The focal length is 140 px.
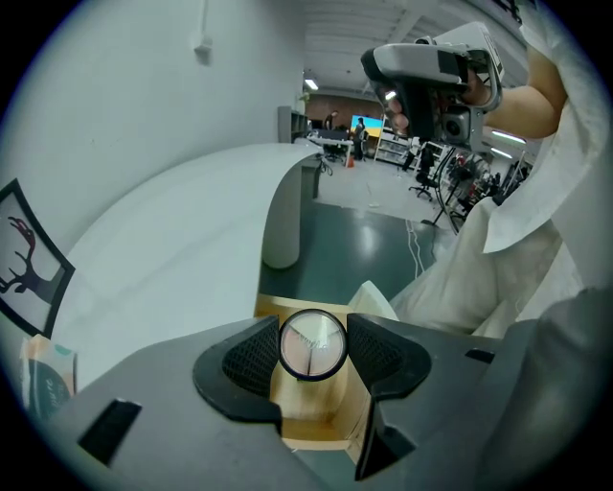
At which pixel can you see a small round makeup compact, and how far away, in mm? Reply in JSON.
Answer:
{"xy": [312, 346], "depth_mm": 85}

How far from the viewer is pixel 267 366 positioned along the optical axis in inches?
2.71

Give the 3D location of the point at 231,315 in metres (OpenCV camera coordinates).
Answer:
(-0.063, 0.057, 0.101)

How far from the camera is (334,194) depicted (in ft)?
7.367

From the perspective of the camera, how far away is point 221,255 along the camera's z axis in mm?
143

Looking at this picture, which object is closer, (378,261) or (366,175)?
(378,261)

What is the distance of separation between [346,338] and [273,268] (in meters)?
1.005

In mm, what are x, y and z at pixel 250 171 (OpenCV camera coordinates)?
(-155, -193, 340)

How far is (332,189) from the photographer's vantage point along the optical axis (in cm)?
238.3

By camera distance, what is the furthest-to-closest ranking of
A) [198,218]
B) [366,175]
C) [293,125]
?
[366,175] > [293,125] > [198,218]

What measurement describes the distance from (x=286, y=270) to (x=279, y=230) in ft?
1.206

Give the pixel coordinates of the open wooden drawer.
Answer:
(308, 424)

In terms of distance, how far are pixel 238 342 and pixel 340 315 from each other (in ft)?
0.731

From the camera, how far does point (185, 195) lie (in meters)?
0.242

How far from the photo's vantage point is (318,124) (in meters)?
3.934

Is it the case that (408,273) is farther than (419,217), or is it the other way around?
(419,217)

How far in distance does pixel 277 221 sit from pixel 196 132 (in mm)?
612

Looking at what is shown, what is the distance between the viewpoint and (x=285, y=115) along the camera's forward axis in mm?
1133

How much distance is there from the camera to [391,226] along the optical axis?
60.31 inches

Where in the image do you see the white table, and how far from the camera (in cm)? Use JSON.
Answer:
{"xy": [183, 248], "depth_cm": 14.4}
